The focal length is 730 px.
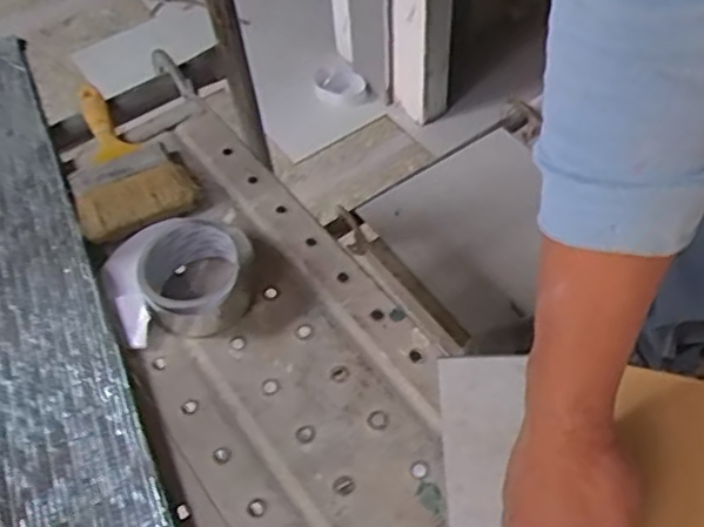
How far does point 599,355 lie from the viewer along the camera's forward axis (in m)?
0.384

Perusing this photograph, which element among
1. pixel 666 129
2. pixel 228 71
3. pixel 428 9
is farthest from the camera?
pixel 428 9

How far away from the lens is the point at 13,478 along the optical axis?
1.682 ft

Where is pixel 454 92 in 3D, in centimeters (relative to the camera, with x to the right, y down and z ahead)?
(27.4, -46.0, 195.0)

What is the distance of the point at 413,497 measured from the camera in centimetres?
51.1

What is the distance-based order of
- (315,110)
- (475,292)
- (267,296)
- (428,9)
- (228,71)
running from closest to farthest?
(267,296) < (228,71) < (475,292) < (428,9) < (315,110)

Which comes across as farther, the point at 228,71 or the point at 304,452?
the point at 228,71

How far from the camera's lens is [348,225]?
3.715 feet

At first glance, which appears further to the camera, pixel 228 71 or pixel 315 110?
pixel 315 110

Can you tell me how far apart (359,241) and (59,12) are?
1.294 meters

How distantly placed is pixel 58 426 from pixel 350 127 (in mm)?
1432

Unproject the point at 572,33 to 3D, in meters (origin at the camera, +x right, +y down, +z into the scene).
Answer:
(0.100, -0.104, 0.329)

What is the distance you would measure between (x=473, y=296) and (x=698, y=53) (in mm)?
725

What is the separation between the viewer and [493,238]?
1.070 metres

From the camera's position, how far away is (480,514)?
0.495 metres

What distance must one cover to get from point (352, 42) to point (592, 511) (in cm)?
171.1

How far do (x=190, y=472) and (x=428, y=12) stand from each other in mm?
1380

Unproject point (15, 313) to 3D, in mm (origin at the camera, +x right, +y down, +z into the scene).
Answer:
(-272, 41, 592)

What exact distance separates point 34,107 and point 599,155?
58.3 centimetres

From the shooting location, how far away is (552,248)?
38.3 centimetres

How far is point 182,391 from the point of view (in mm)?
565

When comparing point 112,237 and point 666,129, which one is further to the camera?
point 112,237

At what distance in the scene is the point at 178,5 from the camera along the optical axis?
2063mm
